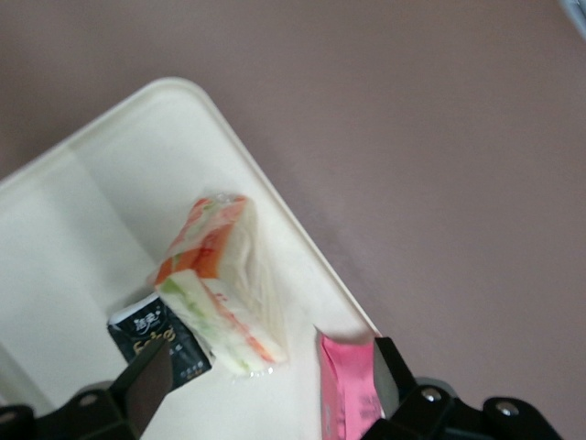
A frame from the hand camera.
How far is the spot at pixel column 254, row 104 from where the picture was taken? (Unit: mm) Number only. 302
Looking at this photo, what's the depth of the spot at pixel column 211, row 57? (Unit: mm) Number only. 297
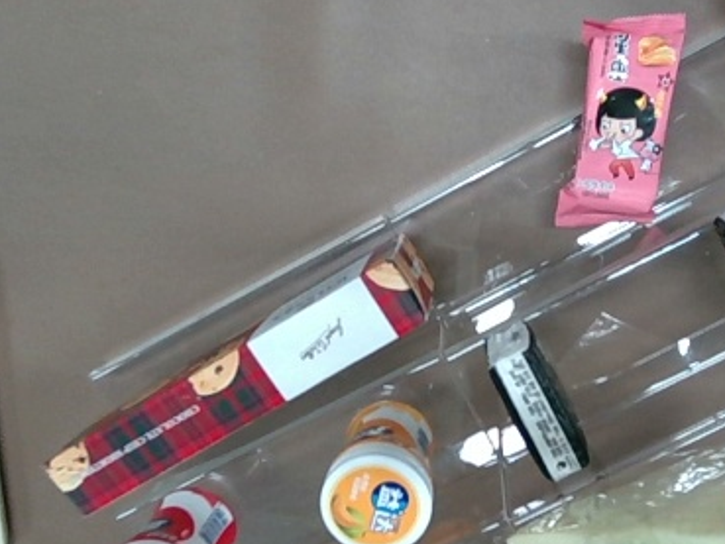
How far is the spot at pixel column 266, row 511 from where the picture was taken? (Unit: mm) Number only. 523
Looking at this photo, what's the depth of the spot at pixel column 547, row 48? (Unit: mm) Number only. 478
